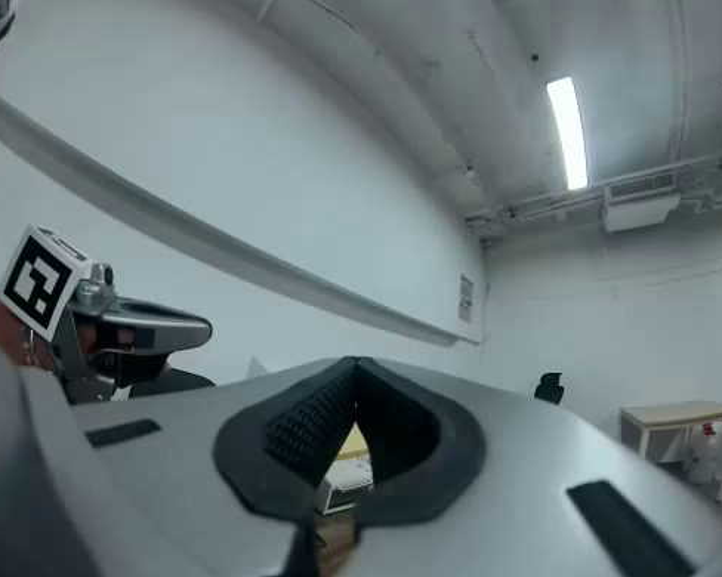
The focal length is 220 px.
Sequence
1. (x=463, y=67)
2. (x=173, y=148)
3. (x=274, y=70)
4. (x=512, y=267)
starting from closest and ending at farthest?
(x=173, y=148), (x=274, y=70), (x=463, y=67), (x=512, y=267)

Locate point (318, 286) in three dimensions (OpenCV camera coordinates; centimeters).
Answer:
(-28.0, -1.2, 147.7)

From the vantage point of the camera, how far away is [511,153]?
187.4 cm

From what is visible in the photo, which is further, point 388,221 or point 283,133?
point 388,221

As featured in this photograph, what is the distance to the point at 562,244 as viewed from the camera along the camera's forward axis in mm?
2486

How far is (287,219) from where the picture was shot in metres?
1.163

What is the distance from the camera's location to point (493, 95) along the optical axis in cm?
137.8

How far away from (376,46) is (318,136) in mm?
1037

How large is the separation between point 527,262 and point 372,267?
2.685 meters

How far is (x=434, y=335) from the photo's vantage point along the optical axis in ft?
7.875

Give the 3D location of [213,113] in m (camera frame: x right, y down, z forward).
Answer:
(-0.803, -0.905, 0.838)

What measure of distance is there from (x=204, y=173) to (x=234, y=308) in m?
0.704

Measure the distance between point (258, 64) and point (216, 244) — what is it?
4.099 ft

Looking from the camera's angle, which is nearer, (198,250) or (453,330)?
(198,250)

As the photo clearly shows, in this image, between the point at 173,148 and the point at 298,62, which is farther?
the point at 298,62

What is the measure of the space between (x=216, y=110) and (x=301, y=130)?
1.787 feet

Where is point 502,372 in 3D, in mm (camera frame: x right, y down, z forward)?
(1865, 1169, 2683)

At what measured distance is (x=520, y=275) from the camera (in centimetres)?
287.9

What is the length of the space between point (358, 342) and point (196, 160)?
1.538 m

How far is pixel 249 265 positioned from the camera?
1173mm

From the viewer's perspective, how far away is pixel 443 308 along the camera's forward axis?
7.465 ft

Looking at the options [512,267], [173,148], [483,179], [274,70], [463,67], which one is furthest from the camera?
[512,267]

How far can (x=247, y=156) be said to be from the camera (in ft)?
3.260
